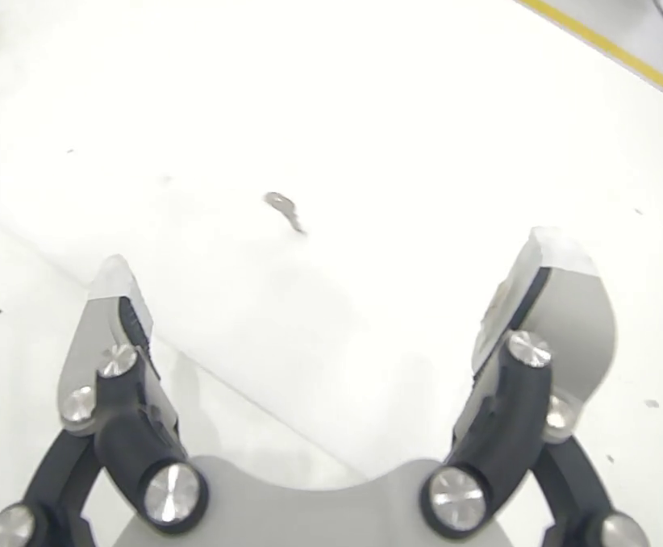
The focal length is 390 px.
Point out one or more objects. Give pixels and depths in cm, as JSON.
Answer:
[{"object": "small silver key", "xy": [285, 209], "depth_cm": 22.9}]

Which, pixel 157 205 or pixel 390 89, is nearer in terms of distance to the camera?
pixel 157 205

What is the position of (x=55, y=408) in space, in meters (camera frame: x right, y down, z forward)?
(-0.133, 0.066, 0.181)

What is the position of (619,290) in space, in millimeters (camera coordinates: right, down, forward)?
(176, 10, 244)

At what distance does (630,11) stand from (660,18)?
6.58 inches

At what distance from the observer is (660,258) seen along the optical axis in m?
0.258

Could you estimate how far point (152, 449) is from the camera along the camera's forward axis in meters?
0.069

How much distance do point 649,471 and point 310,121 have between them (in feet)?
0.903

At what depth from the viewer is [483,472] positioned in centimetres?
6.9

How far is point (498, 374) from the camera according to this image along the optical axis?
0.272 ft

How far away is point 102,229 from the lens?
0.211m

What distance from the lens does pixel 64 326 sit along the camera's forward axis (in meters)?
0.194

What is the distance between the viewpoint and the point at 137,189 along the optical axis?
0.222 metres

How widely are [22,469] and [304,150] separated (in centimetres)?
22.7

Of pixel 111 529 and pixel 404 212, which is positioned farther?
pixel 404 212

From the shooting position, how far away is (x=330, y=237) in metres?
0.228

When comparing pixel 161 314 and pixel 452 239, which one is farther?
pixel 452 239

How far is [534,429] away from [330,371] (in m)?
0.135
